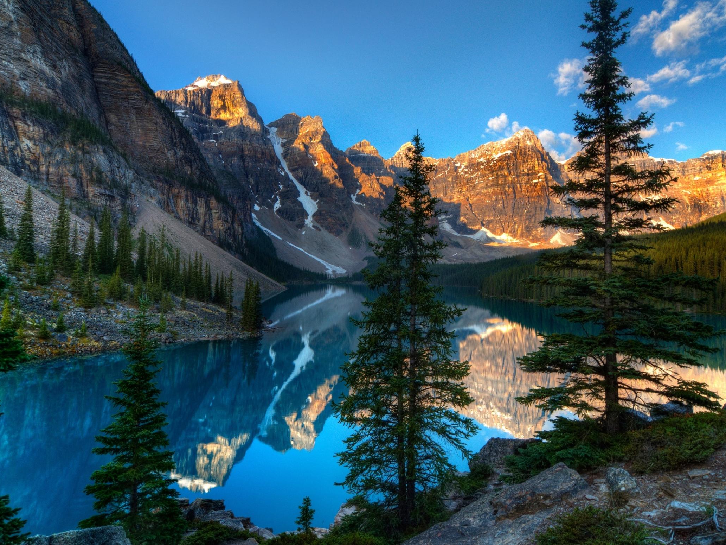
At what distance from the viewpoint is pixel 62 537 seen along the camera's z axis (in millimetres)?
5343

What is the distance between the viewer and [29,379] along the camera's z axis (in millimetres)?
26175

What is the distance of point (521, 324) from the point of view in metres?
65.4

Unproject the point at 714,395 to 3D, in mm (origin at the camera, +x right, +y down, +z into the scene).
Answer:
(7795, 2750, 8654)

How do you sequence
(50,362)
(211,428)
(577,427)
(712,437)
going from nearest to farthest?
(712,437) < (577,427) < (211,428) < (50,362)

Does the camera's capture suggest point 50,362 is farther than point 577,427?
Yes

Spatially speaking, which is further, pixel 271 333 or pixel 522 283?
pixel 271 333

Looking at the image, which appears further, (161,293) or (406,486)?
(161,293)

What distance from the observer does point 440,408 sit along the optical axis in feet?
35.2

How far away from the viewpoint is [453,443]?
1121 cm

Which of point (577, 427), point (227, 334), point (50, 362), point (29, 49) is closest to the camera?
point (577, 427)

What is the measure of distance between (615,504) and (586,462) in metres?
2.68

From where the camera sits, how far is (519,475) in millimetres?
9975

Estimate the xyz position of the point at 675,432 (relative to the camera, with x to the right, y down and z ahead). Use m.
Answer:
(6.92, 3.55, 8.58)

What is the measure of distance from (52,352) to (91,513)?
2322cm

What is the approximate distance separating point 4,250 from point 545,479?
52511 millimetres

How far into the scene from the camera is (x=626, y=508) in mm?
6306

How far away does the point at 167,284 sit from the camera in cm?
5731

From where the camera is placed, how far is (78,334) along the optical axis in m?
33.4

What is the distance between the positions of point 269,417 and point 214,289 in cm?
4534

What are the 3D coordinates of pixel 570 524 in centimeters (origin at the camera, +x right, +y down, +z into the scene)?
(320, 391, 590)

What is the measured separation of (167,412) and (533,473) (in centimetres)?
2251

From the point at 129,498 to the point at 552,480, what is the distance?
10352mm
